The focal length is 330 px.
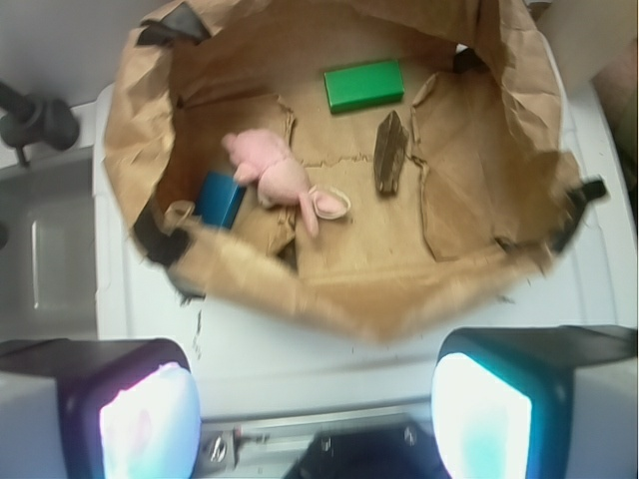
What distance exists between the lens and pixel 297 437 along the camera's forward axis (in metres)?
0.25

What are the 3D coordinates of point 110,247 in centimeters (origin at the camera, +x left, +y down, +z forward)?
(17.0, 0.3, 28.4)

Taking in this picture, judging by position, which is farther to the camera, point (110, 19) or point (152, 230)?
point (110, 19)

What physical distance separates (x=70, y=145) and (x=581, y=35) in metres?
0.47

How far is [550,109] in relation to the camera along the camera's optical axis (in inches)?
6.75

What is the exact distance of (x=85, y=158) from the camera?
1.026 feet

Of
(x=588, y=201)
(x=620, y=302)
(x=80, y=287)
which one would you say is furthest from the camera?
(x=80, y=287)

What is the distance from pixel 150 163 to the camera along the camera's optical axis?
0.576 feet

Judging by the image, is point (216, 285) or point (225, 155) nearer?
point (216, 285)

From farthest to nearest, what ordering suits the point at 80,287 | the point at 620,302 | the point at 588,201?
1. the point at 80,287
2. the point at 620,302
3. the point at 588,201

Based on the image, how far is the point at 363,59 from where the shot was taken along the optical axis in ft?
0.90

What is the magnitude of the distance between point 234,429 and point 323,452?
0.07m

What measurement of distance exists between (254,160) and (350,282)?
0.12m

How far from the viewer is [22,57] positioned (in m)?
0.26

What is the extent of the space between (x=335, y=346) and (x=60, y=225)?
32.9cm

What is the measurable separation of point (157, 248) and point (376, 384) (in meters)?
0.19

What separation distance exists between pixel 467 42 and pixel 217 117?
0.659 feet

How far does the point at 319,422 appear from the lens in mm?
253

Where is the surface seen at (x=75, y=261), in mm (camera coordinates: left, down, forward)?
(251, 19, 350)

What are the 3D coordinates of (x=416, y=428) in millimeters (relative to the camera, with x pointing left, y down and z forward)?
(-81, 132, 229)

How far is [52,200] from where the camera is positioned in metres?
0.35

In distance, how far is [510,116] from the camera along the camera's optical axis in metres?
0.18

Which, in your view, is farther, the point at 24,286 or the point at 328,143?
the point at 24,286
